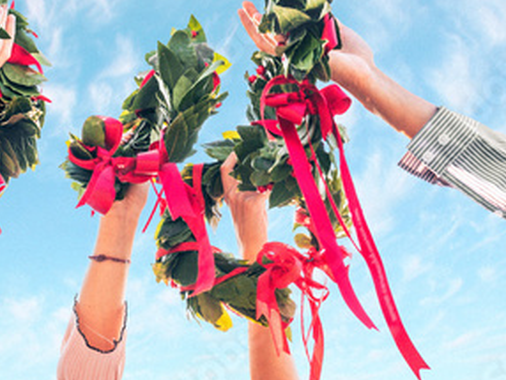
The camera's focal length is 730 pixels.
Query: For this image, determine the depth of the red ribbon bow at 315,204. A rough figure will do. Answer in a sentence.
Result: From the lens, the red ribbon bow at 315,204 is about 40 inches away.
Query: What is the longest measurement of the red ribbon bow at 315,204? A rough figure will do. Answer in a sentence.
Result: At full length, the red ribbon bow at 315,204 measures close to 19 inches.
